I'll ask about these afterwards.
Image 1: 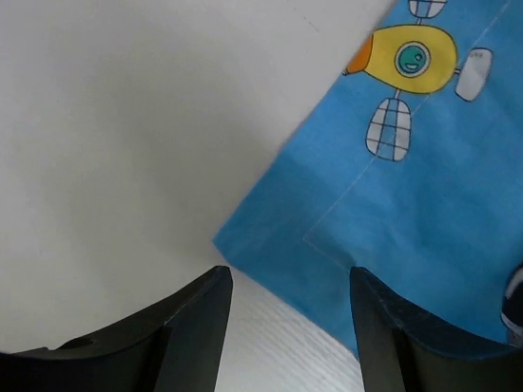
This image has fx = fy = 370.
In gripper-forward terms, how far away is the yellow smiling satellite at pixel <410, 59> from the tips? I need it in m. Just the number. 0.044
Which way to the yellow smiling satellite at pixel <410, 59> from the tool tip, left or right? right
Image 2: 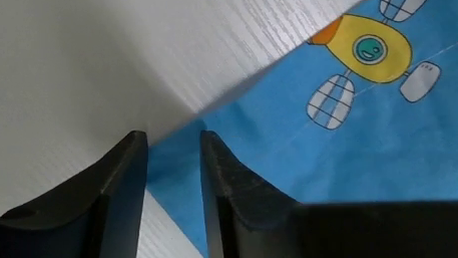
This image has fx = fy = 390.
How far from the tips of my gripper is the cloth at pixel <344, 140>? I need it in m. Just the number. 0.068
